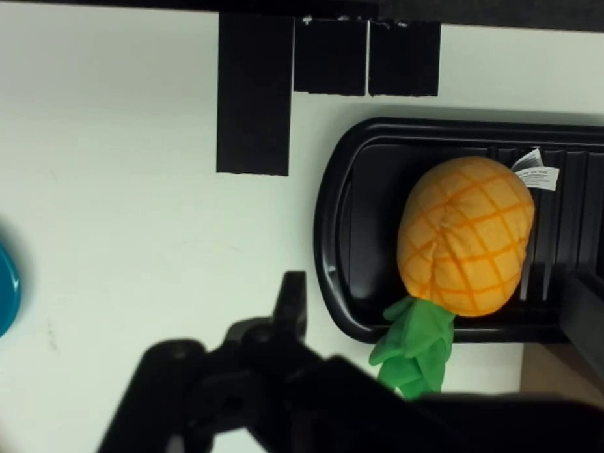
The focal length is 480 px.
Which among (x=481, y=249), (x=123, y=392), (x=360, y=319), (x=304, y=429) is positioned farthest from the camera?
(x=123, y=392)

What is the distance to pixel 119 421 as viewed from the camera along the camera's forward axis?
0.091 m

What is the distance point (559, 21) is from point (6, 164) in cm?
115.4

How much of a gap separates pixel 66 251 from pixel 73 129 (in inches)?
3.29

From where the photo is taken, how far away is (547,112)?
0.331 m

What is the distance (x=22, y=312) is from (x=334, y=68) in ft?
0.907

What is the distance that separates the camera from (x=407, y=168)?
33.2 cm

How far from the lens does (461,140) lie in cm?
30.6

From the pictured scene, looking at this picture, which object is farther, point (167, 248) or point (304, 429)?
point (167, 248)

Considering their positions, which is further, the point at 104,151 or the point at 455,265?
the point at 104,151

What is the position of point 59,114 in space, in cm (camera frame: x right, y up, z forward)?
(-16.1, 7.5, 33.3)

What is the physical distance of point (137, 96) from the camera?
1.087ft

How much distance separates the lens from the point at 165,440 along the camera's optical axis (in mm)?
86

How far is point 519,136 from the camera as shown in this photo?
0.305m

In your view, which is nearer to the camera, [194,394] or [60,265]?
[194,394]

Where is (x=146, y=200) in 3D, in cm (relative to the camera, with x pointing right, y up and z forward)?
(-10.7, 1.8, 34.1)

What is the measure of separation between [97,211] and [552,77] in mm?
333

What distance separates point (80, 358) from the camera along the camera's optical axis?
1.169 ft

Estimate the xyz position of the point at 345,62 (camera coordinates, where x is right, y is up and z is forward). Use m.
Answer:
(0.030, 0.113, 0.326)

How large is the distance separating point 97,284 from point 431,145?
25.3 cm

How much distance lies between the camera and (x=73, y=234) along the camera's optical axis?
0.344 meters

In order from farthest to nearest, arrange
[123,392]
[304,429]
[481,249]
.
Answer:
[123,392]
[481,249]
[304,429]

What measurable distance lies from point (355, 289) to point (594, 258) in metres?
0.183
